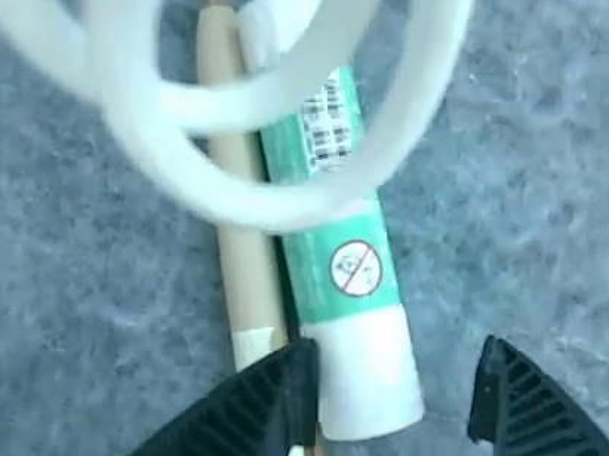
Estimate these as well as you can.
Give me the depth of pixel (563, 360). 129 millimetres.
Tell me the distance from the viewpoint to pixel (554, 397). 104 millimetres.
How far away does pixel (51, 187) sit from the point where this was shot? 142 millimetres.
